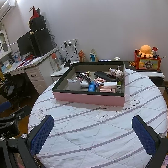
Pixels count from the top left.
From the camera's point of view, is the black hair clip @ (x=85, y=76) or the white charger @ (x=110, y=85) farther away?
The black hair clip.

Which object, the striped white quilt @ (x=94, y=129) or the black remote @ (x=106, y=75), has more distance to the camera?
The black remote.

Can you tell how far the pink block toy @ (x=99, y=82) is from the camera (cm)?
36.4 centimetres.

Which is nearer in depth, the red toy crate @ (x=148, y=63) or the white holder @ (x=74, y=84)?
The white holder.

